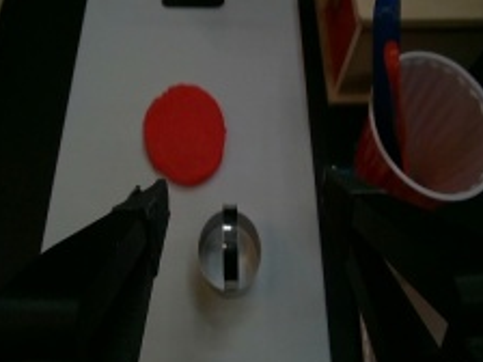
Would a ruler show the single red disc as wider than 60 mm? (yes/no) yes
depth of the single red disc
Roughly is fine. 358 mm
